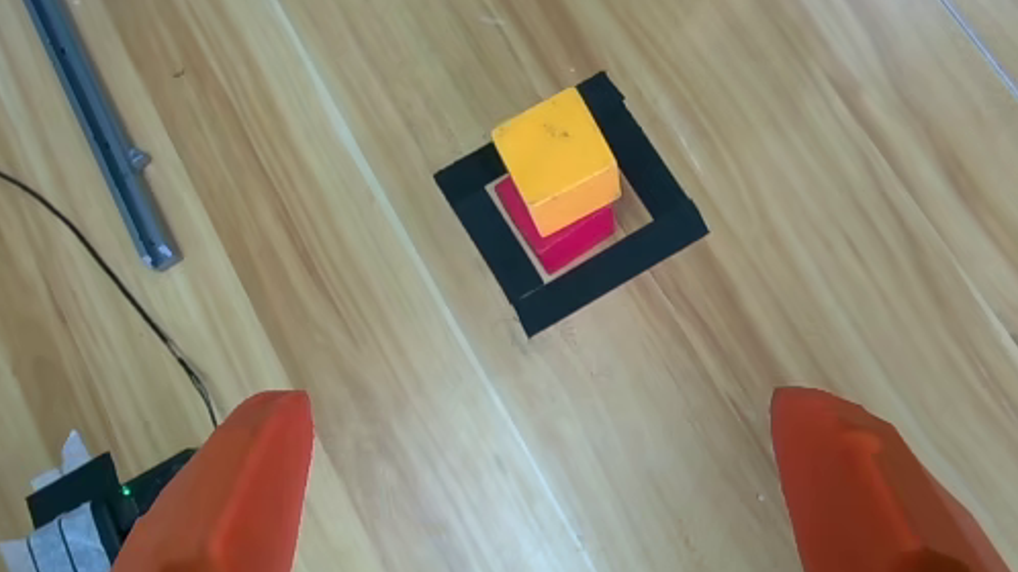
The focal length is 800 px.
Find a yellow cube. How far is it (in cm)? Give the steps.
Location: (559, 160)
Endpoints: (533, 109), (586, 215)
Apparent span = √((586 - 533)² + (215 - 109)²) = 119 px
Physical span ≈ 5.0 cm
Depth = focal length × physical span / apparent span = 800 × 5.0 / 119 = 33.6 cm
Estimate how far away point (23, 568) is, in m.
0.430
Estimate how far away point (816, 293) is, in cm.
37.8
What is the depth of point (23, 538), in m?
0.435
